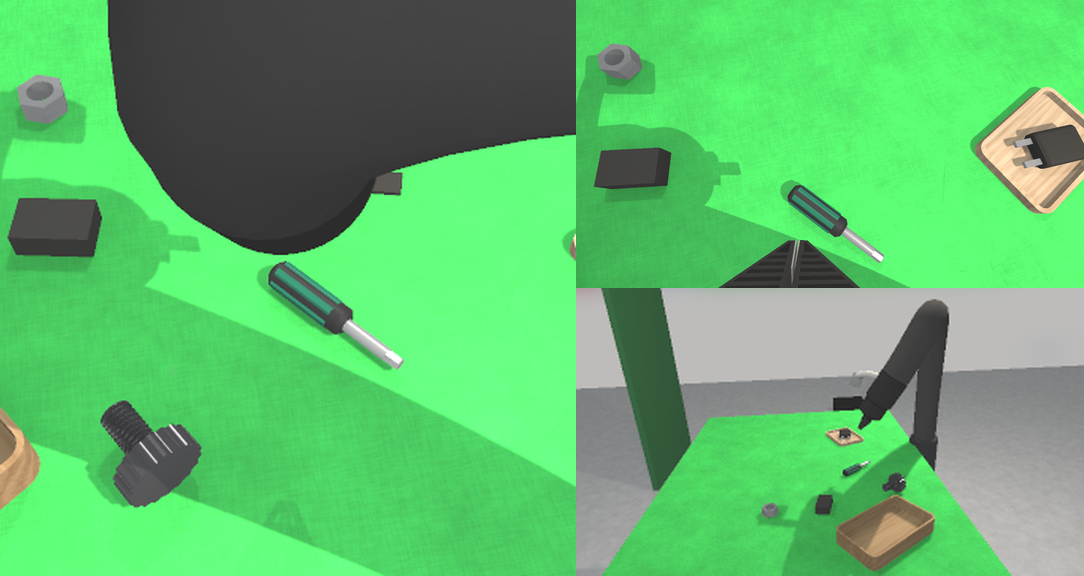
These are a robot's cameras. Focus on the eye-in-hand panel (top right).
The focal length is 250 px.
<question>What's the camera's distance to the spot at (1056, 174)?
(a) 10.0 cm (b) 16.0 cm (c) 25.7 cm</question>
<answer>c</answer>
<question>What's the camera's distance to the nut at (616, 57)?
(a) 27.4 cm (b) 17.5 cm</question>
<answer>a</answer>
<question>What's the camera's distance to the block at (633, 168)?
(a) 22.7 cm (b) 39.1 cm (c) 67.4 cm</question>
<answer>a</answer>
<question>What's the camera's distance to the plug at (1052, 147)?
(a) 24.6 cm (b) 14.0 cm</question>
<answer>a</answer>
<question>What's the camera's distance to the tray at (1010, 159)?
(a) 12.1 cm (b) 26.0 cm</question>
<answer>b</answer>
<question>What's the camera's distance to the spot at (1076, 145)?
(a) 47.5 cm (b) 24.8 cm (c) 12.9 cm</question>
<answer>b</answer>
